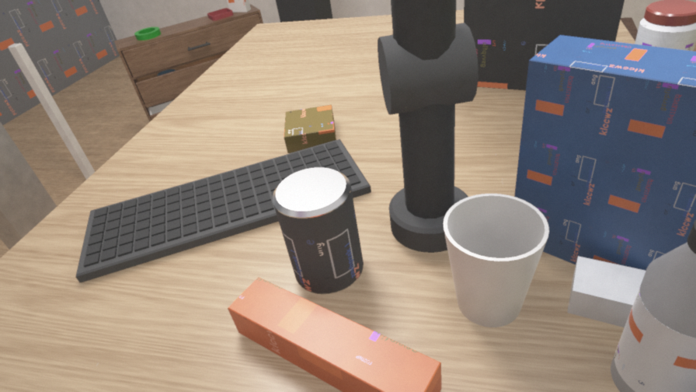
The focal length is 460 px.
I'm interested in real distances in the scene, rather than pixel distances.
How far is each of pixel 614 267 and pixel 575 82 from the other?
170 millimetres

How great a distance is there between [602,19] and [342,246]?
20.01 inches

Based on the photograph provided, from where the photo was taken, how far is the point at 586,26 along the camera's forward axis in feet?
2.142

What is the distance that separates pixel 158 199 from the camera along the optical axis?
0.615 m

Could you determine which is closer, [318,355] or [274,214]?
[318,355]

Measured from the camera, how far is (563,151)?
0.394m

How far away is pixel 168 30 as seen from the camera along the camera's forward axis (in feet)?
7.039

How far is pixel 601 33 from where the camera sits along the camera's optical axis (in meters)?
0.649

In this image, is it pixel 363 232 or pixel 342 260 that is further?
pixel 363 232

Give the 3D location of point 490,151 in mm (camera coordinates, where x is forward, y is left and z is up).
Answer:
(626, -194, 61)

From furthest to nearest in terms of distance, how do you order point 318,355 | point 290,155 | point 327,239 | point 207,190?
point 290,155, point 207,190, point 327,239, point 318,355

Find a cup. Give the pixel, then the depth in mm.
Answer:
[496, 236], 421 mm

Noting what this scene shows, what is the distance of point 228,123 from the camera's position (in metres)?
0.800

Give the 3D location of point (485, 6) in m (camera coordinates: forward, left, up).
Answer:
(0.697, -0.209, 0.287)

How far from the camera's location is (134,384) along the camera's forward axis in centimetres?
41.3

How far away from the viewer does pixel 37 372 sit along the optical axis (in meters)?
0.437

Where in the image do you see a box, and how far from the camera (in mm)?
(330, 344), 373 mm

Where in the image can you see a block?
(603, 291)

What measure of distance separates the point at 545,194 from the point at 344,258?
199 millimetres

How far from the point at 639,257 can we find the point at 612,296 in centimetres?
4.8

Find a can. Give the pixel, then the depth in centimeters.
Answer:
(320, 229), 40.9 centimeters
